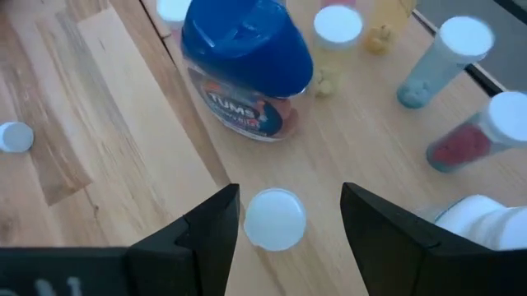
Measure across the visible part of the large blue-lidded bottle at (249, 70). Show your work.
Actual span ≈ 6.4 cm
Endpoints: (188, 70), (312, 70)
Span in pixels = 312 − 188 = 124 px
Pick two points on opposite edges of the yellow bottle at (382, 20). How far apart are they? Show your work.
Actual span ≈ 2.5 cm
Endpoints: (372, 15), (401, 30)
Span in pixels = √((401 − 372)² + (30 − 15)²) = 33 px
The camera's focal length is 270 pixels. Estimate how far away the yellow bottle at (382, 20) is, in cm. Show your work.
Depth = focal length × actual span ÷ span in pixels = 270 × 2.5 ÷ 33 = 20.5 cm
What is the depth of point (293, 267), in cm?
16.4
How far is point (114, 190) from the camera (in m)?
0.231
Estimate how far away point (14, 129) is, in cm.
23.1
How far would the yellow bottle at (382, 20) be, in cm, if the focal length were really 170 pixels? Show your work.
Depth = focal length × actual span ÷ span in pixels = 170 × 2.5 ÷ 33 = 12.9 cm
